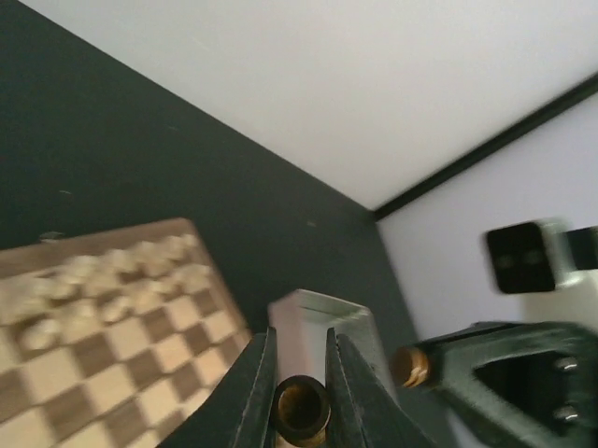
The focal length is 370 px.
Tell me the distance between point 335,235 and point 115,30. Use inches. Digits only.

20.0

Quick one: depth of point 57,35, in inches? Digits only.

18.0

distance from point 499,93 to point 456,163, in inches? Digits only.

7.8

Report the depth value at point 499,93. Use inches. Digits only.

29.7

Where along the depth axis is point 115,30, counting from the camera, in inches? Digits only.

20.0

